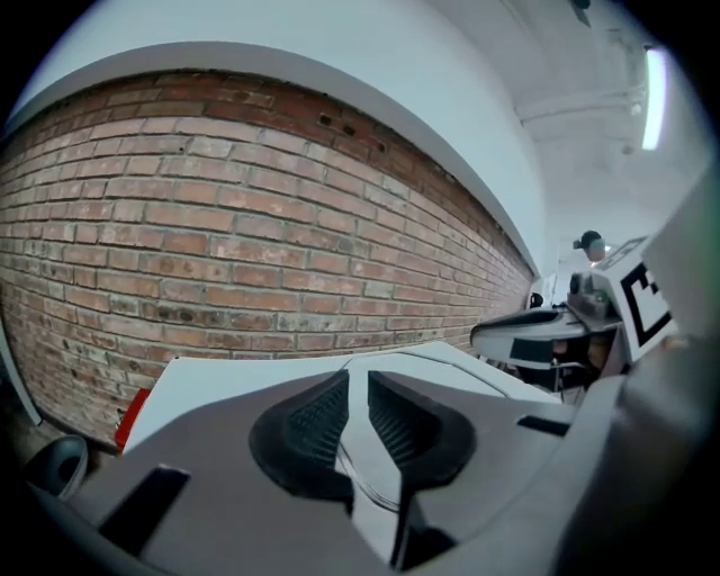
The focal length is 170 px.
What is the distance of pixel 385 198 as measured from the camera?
0.505m

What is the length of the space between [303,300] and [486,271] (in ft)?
3.649

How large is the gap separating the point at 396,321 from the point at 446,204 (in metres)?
0.546

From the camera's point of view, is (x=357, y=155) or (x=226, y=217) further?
(x=357, y=155)

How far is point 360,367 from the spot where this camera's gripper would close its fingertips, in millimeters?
295

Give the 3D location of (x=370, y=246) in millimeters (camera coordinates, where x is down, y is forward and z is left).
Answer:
(-127, 515, -36)

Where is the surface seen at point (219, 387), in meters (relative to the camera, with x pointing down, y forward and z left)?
(0.165, 0.210, 0.230)

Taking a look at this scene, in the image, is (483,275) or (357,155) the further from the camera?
(483,275)

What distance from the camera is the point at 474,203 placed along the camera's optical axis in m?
0.759

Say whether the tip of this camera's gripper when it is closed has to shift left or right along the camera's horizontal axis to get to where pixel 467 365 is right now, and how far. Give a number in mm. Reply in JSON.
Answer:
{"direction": "right", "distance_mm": 315}

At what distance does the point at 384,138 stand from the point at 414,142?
0.104m

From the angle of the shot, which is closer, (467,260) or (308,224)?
(308,224)

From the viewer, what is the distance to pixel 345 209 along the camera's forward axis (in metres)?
0.453

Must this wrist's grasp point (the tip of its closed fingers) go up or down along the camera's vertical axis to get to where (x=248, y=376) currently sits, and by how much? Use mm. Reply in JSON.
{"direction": "down", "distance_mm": 109}

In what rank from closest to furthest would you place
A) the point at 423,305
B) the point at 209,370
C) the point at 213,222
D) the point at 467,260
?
1. the point at 209,370
2. the point at 213,222
3. the point at 423,305
4. the point at 467,260

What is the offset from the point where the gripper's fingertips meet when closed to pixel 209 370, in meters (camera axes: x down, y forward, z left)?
(0.099, 0.124, 0.281)

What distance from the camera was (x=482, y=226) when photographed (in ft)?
2.743

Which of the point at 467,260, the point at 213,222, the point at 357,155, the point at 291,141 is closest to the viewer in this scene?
the point at 213,222

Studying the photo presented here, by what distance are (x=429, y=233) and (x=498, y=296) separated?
42.21 inches

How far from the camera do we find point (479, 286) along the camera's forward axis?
938mm

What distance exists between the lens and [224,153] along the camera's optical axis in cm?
27.7

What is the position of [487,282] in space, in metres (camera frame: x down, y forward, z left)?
(-0.034, 0.996, -0.873)

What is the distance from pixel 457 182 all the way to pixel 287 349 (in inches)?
38.39

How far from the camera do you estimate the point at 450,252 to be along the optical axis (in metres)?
0.719

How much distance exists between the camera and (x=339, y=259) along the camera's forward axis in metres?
0.474

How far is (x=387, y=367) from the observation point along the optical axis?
38.6cm

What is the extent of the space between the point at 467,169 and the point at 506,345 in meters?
0.705
